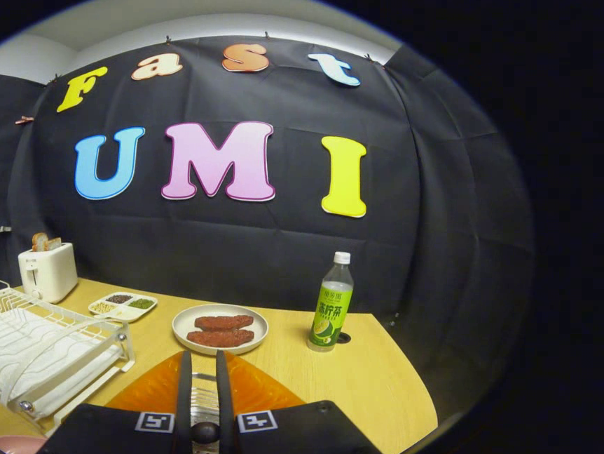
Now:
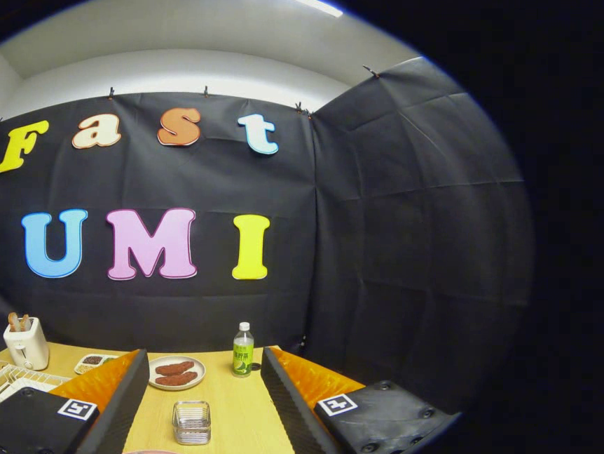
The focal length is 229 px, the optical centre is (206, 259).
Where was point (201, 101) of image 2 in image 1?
[264, 41]
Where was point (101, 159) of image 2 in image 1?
[162, 86]
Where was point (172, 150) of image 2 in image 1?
[240, 75]
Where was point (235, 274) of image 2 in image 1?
[326, 205]
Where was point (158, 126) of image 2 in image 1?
[221, 58]
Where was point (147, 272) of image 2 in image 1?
[210, 190]
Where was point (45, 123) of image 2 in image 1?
[103, 69]
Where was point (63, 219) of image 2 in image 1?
[118, 138]
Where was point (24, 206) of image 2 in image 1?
[80, 134]
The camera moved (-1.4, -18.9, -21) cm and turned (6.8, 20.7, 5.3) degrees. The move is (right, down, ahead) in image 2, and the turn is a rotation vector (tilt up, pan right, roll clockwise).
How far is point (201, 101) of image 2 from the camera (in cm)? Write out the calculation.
In image 1: (264, 41)
Lens distortion: too large to triangulate
Depth ≈ 85.9 cm
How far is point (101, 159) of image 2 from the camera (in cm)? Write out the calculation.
In image 1: (162, 86)
Lens distortion: too large to triangulate
Depth ≈ 79.9 cm
